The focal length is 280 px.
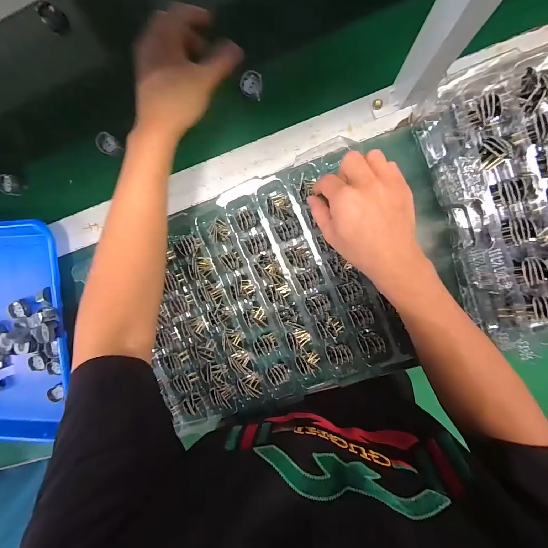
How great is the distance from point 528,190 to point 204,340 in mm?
400

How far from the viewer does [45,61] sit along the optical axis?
80.8cm

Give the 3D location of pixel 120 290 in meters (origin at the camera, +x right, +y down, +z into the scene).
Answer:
(-0.152, 0.016, 0.281)

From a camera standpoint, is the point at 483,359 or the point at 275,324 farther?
the point at 275,324

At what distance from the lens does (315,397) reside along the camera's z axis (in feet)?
1.492

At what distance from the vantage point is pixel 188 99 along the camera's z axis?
309 millimetres

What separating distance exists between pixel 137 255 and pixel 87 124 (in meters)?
0.917

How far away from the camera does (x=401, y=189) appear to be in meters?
0.269

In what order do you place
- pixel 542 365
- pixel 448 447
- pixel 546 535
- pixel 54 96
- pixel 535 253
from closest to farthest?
pixel 546 535
pixel 448 447
pixel 535 253
pixel 54 96
pixel 542 365

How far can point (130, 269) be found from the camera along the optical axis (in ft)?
0.945

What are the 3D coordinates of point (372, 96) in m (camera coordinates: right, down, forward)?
(0.120, -0.217, 0.347)

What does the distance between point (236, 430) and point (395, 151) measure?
39.6cm

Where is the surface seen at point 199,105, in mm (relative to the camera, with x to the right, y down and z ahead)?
(-83, -187, 314)

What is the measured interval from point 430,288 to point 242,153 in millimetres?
277

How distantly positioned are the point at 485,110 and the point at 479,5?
0.333 feet

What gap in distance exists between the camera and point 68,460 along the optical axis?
0.693 feet

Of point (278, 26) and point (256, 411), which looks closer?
point (256, 411)

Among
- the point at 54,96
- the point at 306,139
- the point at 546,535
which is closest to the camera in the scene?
the point at 546,535

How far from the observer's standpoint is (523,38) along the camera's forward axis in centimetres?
32.0

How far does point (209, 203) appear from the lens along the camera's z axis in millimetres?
392

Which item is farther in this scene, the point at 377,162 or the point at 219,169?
the point at 219,169

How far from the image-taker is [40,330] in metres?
0.398
